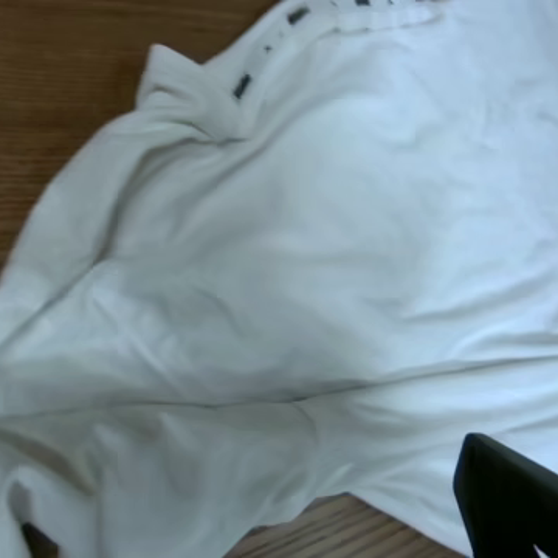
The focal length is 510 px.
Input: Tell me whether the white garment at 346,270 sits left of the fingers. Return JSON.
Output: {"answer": false}
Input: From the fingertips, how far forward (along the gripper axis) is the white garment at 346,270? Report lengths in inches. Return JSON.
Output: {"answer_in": 7.2}
